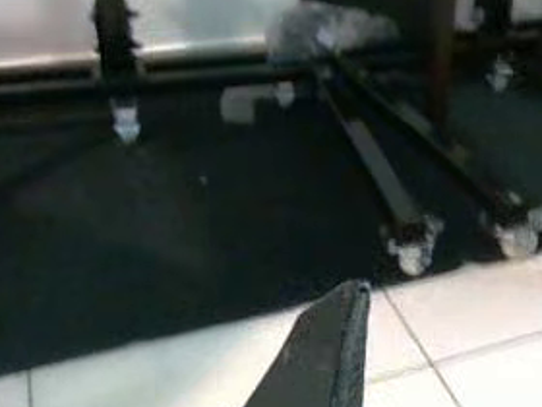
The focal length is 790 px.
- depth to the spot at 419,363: 1061 mm.
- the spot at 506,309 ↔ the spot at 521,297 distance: 39 mm.
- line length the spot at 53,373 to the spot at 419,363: 487 mm.
